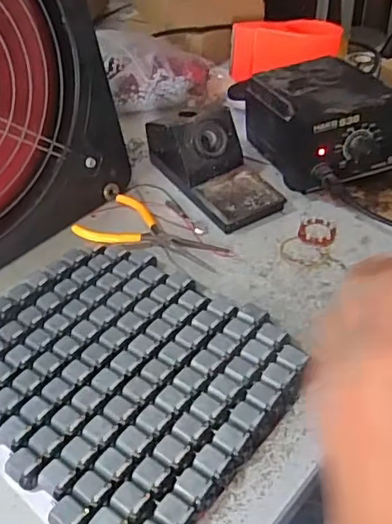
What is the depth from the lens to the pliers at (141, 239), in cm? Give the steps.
Edges: (76, 222), (231, 256)
Physical size parallel to the image plane ≈ 15.1 cm
Size in the image = √((231 - 76)² + (256 - 222)²) = 159 px
Focal length ≈ 560 px
Depth = focal length × physical size / size in the image = 560 × 15.1 / 159 = 53.2 cm
